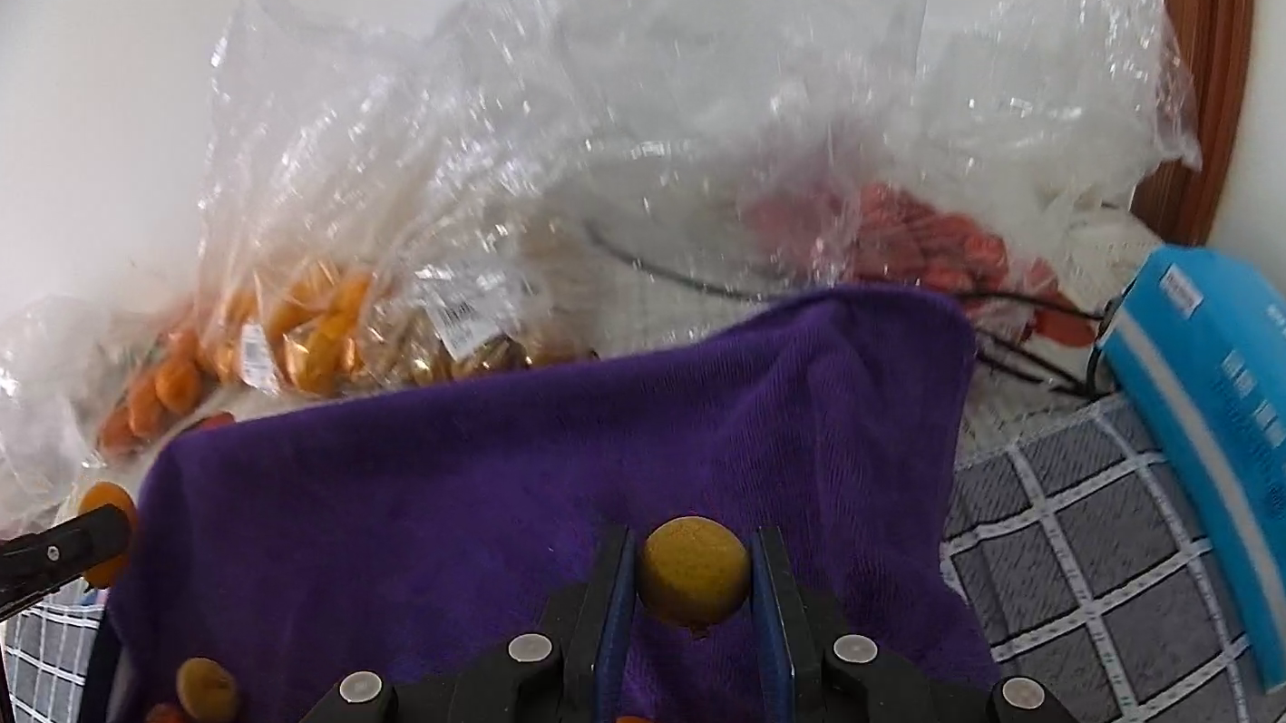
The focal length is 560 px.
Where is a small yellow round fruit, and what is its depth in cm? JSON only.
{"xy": [694, 575], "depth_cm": 10.6}
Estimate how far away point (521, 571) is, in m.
0.17
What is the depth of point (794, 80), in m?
0.14
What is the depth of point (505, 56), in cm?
17.7
